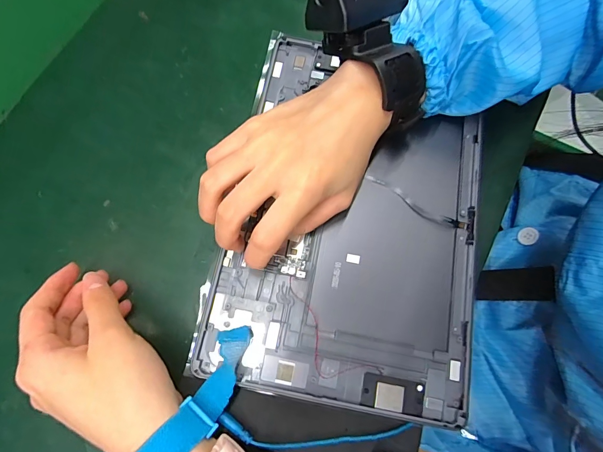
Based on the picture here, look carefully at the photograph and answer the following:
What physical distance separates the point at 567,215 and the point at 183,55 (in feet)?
1.38

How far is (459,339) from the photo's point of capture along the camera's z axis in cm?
22.2

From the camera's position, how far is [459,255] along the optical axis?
0.783ft

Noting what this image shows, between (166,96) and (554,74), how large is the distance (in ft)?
0.98

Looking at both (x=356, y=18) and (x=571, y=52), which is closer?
(x=356, y=18)

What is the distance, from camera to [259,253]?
0.639 ft

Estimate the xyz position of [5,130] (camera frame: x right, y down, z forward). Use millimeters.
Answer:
(-239, -77, 281)

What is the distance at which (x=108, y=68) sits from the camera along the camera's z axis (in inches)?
11.69

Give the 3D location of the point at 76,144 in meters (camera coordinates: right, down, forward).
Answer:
(-0.181, -0.066, 0.280)

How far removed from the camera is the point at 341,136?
209mm

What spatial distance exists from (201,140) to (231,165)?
0.331 ft

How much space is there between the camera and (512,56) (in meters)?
0.22

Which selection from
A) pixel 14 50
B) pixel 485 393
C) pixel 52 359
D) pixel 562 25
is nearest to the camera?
pixel 52 359

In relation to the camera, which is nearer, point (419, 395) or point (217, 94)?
point (419, 395)

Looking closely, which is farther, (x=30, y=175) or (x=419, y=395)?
(x=30, y=175)

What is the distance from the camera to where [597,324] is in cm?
22.9

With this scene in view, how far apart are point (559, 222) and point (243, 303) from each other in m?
0.35

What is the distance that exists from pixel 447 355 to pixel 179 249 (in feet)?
0.66

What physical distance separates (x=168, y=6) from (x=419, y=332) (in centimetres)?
34.3

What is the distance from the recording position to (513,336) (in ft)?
1.09

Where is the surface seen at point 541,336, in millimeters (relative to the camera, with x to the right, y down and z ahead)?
(212, 98, 308)

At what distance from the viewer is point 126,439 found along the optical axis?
0.569ft

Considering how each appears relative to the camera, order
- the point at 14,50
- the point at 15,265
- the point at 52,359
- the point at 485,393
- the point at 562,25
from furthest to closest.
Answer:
the point at 485,393
the point at 14,50
the point at 15,265
the point at 562,25
the point at 52,359
